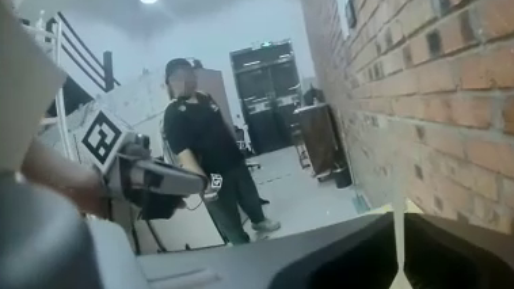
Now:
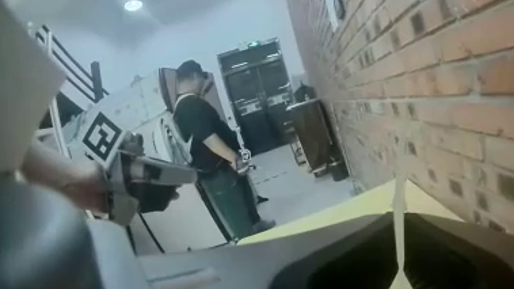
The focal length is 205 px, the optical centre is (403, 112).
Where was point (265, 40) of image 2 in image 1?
[278, 40]
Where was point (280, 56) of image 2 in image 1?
[292, 57]
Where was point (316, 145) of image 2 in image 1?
[322, 150]
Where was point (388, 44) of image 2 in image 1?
[400, 60]
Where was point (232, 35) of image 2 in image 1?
[246, 34]
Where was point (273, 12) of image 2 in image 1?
[288, 14]
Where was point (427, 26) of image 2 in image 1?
[445, 47]
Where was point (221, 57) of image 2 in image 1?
[234, 55]
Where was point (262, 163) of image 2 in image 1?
[267, 163]
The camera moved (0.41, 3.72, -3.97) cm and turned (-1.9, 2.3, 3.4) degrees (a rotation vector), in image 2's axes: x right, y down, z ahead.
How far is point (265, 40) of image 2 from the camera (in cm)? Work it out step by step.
In image 1: (278, 40)
Lens distortion: too large to triangulate
Estimated depth ≈ 447.3 cm
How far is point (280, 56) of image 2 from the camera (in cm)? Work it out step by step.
In image 1: (292, 57)
Lens distortion: too large to triangulate
Estimated depth ≈ 478.8 cm
